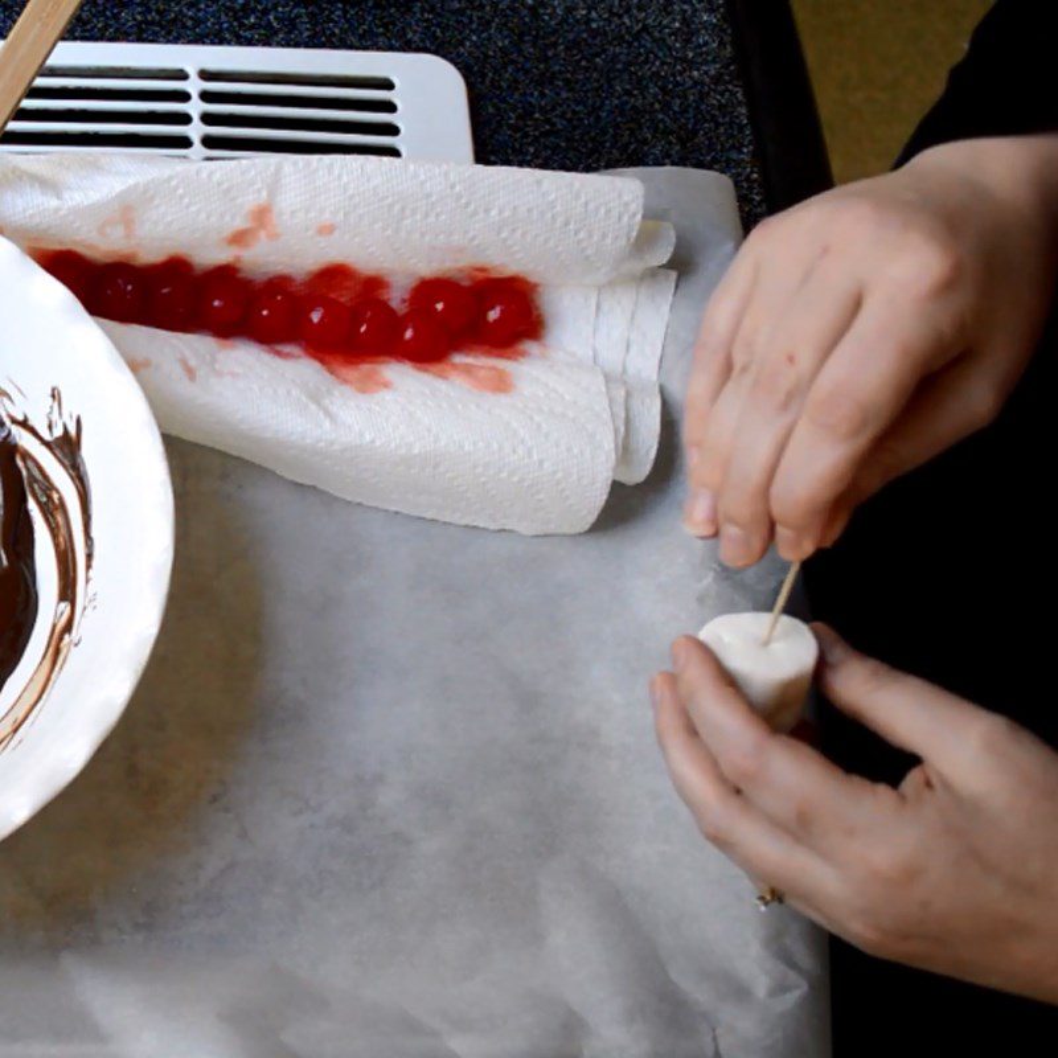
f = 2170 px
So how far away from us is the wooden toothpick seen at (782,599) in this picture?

~488mm

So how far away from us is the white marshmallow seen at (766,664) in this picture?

~496mm

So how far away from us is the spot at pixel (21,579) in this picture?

~515mm

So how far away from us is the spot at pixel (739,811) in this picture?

~486mm

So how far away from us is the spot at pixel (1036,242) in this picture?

~510mm

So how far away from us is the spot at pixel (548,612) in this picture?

~553mm

